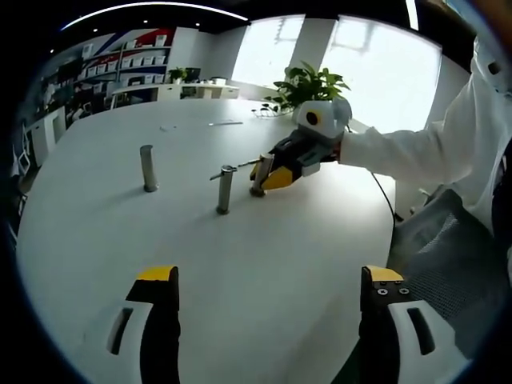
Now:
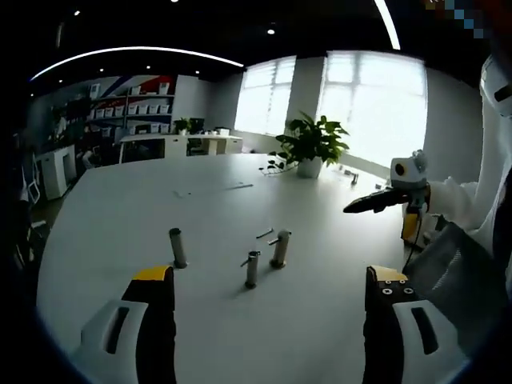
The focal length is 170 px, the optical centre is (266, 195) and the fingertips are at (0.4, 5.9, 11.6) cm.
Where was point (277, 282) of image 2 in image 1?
[254, 211]
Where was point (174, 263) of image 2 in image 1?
[144, 187]
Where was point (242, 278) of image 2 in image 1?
[214, 202]
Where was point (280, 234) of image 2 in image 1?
[263, 155]
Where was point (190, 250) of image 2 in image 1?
[161, 175]
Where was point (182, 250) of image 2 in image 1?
[153, 170]
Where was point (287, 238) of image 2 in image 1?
[270, 160]
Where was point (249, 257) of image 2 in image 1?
[222, 170]
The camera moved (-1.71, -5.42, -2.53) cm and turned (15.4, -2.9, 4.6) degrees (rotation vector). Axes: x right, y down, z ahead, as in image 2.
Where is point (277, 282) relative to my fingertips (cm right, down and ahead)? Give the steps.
In image 1: (254, 211)
Lens distortion: too large to triangulate
Estimated depth ~ 24.5 cm
Right of the camera ~ 1.6 cm
Down from the camera ~ 13.8 cm
Offset = (right, down, depth) - fingertips = (1.6, 13.8, 24.5) - (0.4, 5.9, 11.6) = (1.2, 7.9, 12.9) cm
Would closing now pinch that exact spot? no
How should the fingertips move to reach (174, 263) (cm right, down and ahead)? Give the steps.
In image 1: (144, 187)
Lens distortion: too large to triangulate
Estimated depth ~ 23.7 cm
Right of the camera ~ -15.4 cm
Down from the camera ~ 11.3 cm
Offset = (right, down, depth) - fingertips = (-15.4, 11.3, 23.7) - (0.4, 5.9, 11.6) = (-15.8, 5.4, 12.1) cm
Would closing now pinch that exact spot? no
